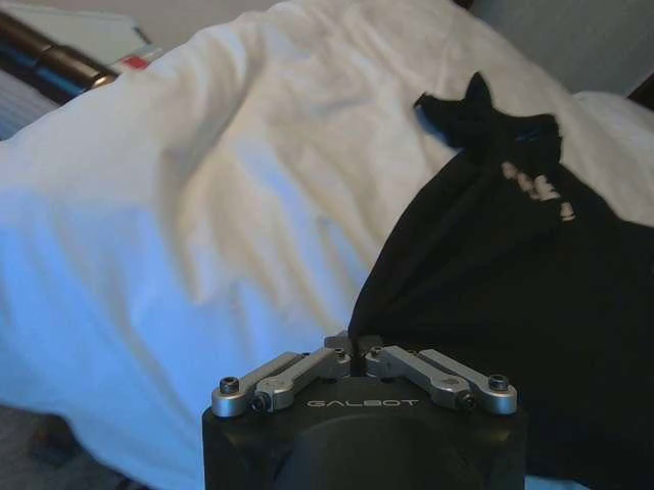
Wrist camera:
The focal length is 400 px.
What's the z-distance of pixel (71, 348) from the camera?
~238mm.
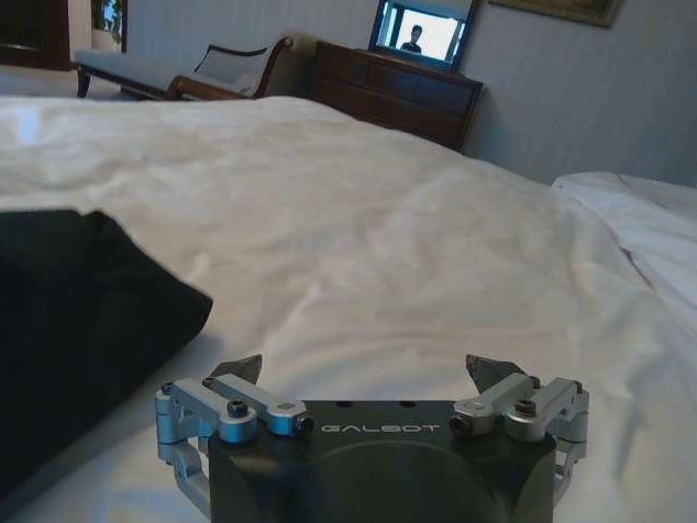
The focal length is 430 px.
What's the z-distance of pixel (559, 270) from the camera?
~577mm.
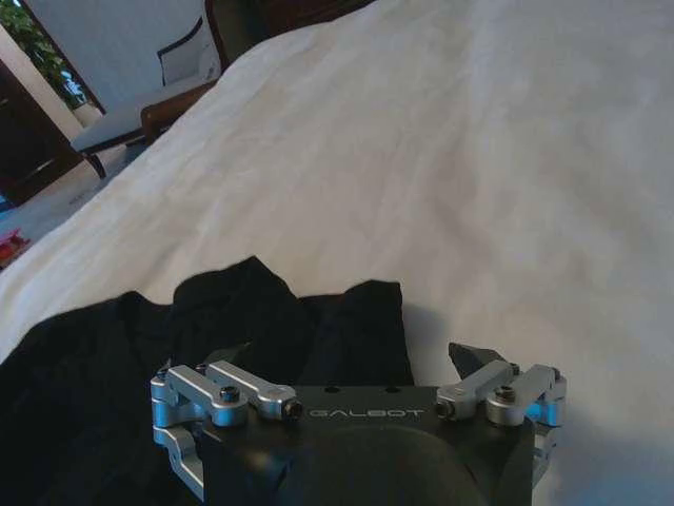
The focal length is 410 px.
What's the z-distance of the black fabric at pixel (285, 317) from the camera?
~251mm.
